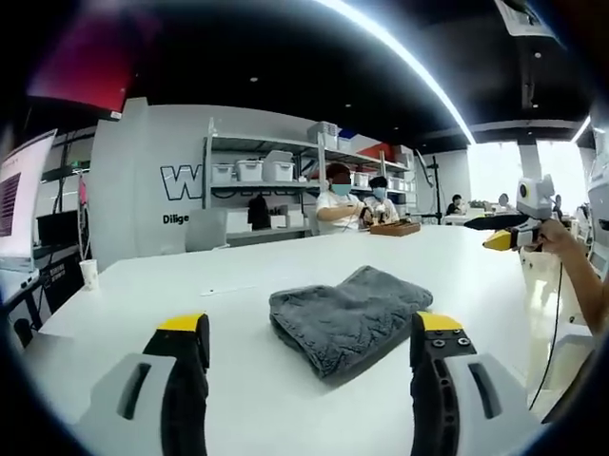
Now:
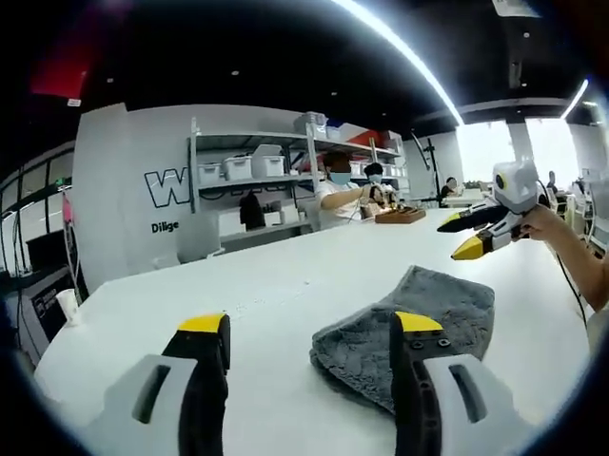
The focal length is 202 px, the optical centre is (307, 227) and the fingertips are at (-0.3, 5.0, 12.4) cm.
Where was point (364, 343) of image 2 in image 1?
[302, 306]
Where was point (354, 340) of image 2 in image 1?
[296, 303]
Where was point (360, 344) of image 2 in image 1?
[299, 306]
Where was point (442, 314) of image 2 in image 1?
[368, 299]
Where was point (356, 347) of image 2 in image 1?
[297, 308]
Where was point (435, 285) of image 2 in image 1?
[376, 281]
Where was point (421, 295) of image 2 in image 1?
[362, 287]
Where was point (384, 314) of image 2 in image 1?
[323, 292]
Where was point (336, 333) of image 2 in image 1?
[285, 296]
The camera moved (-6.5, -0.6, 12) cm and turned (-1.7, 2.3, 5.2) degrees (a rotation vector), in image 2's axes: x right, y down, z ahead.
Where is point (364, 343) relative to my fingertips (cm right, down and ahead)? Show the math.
Match in image 1: (302, 306)
Lens distortion: too large to triangulate
Depth by eye: about 17.2 cm
Right of the camera: about 5.7 cm
Down from the camera: about 11.6 cm
From the fingertips = (right, down, depth) - fingertips = (5.7, 11.6, 17.2) - (-0.3, 5.0, 12.4) = (6.0, 6.6, 4.8) cm
Between the fingers? no
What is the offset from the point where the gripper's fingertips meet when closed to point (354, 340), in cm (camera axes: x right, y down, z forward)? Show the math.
Match in image 1: (296, 303)
Lens distortion: too large to triangulate
Depth by eye: about 17.7 cm
Right of the camera: about 4.7 cm
Down from the camera: about 11.4 cm
From the fingertips = (right, down, depth) - fingertips = (4.7, 11.4, 17.7) - (-0.3, 5.0, 12.4) = (5.0, 6.4, 5.3) cm
Between the fingers? no
